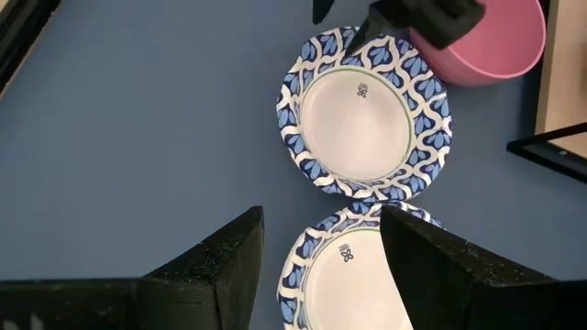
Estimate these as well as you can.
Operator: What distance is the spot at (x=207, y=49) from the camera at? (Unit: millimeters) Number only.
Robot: 313
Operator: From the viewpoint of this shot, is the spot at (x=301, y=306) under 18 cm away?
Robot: no
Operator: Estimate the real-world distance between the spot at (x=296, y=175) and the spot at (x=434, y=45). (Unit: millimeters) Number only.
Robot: 169
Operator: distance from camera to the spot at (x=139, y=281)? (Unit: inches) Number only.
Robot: 1.4
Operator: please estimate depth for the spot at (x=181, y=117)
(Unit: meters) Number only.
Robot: 0.292
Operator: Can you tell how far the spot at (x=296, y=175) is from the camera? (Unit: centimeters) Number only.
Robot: 30.9
